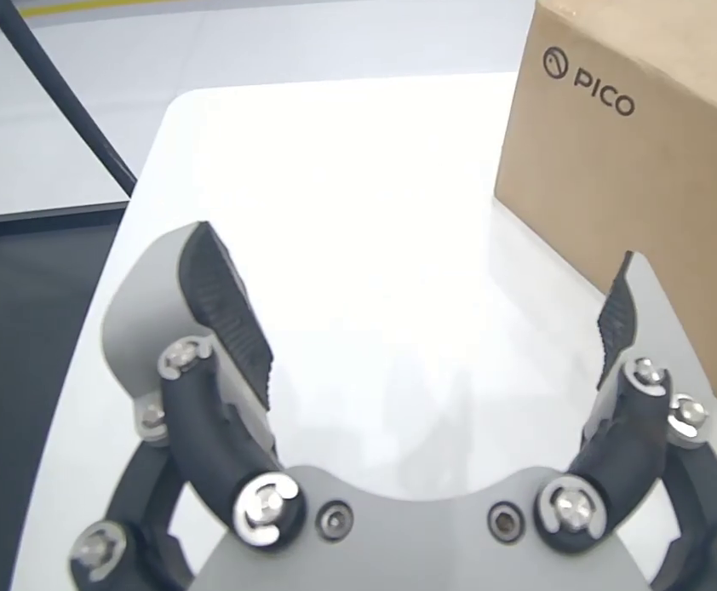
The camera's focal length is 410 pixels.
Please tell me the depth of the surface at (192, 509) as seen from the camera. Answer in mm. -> 255mm.
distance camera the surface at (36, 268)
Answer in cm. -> 66.3cm.
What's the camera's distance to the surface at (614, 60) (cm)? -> 17.1cm.
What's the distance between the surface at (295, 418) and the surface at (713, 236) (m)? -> 0.258m.
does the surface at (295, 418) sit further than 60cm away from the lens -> No.
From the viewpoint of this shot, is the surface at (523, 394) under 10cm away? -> No.
